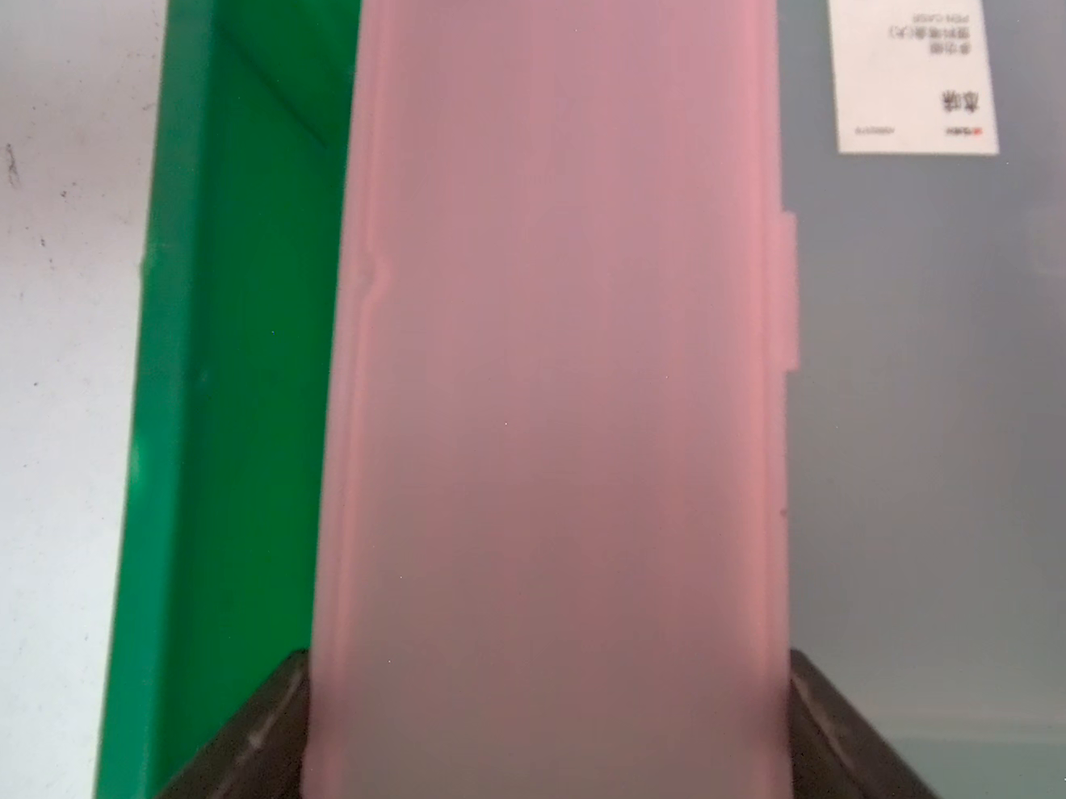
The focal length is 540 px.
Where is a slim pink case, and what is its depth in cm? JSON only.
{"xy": [621, 450], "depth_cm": 9.8}
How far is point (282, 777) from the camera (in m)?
0.083
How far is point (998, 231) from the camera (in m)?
0.111
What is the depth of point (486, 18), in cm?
10.7
